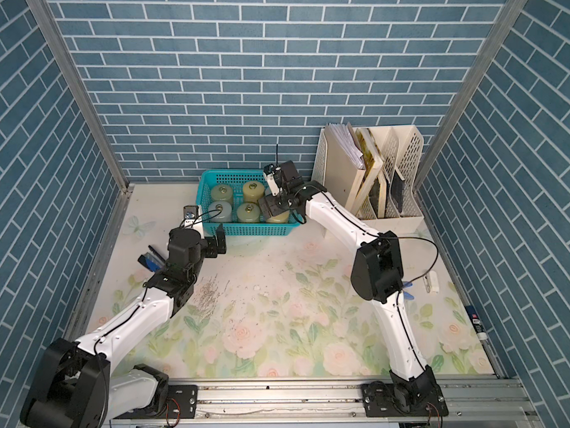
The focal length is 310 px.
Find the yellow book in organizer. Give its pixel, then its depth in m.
(369, 161), 0.944 m
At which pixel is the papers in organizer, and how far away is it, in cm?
(343, 134), 96.3 cm
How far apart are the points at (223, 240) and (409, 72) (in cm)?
75.2
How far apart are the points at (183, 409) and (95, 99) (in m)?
0.941
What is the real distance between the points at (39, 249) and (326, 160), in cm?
85.8
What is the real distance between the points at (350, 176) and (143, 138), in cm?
73.7
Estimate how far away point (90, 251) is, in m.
1.038
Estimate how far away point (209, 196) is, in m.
1.092
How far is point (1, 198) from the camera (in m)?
0.671
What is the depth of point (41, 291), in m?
0.800
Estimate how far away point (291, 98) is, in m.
0.991
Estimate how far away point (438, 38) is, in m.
0.859
